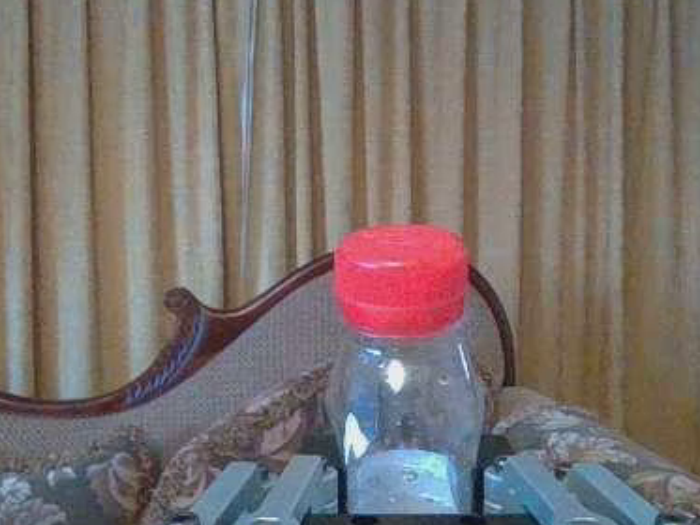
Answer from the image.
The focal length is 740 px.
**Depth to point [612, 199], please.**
approx. 2.354 meters

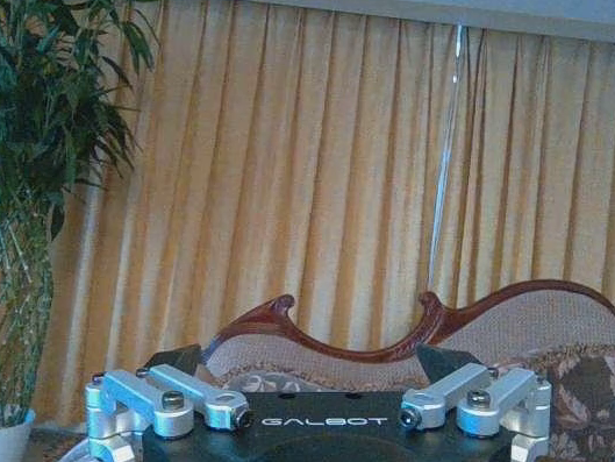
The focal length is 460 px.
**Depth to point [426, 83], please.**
approx. 2.388 meters

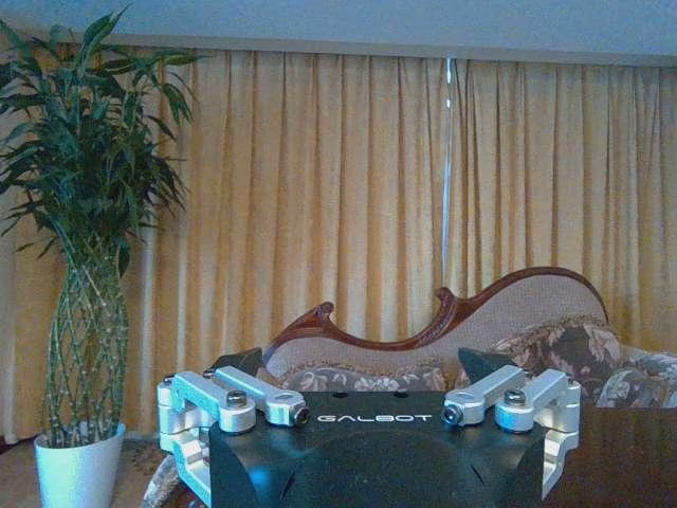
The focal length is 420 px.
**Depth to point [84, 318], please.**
approx. 1.722 meters

